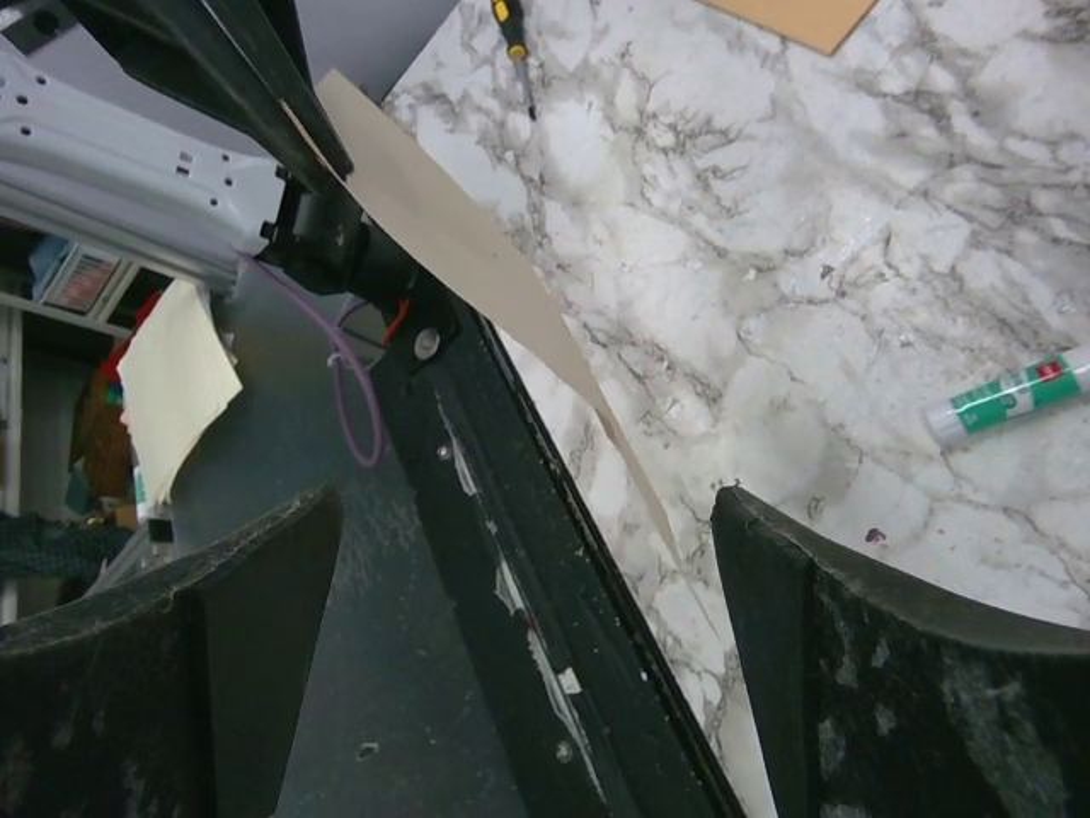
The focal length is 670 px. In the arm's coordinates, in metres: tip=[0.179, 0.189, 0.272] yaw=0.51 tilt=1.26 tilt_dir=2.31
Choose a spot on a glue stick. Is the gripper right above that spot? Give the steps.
Glue stick: at (1053, 379)
Where the gripper would land: (837, 571)
Error right in the image ~ 0.109 m
Error up in the image ~ 0.074 m
Image right, in the arm's axes = (cos(yaw), sin(yaw)) = (cos(0.51), sin(0.51)) = (0.873, 0.488)
Image up, in the arm's axes = (-sin(yaw), cos(yaw)) = (-0.488, 0.873)
Move = error right * image right + error up * image up = 0.109 * (0.873, 0.488) + 0.074 * (-0.488, 0.873) = (0.059, 0.118) m
New position = tip + move = (0.179, 0.189) + (0.059, 0.118) = (0.238, 0.307) m
Distance to move = sqrt(0.059**2 + 0.118**2) = 0.132 m
Lined up (within 0.02 m)? 0.132 >= 0.02, so no
